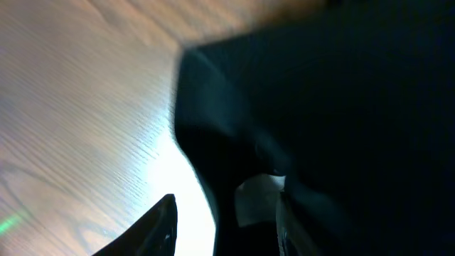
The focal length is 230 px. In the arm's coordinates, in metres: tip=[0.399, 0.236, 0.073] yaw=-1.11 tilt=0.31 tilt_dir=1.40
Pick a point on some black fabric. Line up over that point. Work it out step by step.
Black fabric: at (324, 89)
Going straight down, the gripper lands at: (253, 148)
Offset right in the image ≈ 0.045 m
Offset up in the image ≈ 0.045 m
Image right, in the arm's axes = (cos(yaw), sin(yaw)) = (cos(-1.11), sin(-1.11)) = (0.445, -0.896)
Image up, in the arm's axes = (-sin(yaw), cos(yaw)) = (0.896, 0.445)
Move = offset right × image right + offset up × image up = 0.045 × (0.445, -0.896) + 0.045 × (0.896, 0.445) = (0.060, -0.020) m
New position = tip + move = (0.399, 0.236) + (0.060, -0.020) = (0.459, 0.216) m
Distance to move = √(0.060² + (-0.020)²) = 0.063 m
Already lined up (within 0.02 m)? 0.063 ≥ 0.02, so no
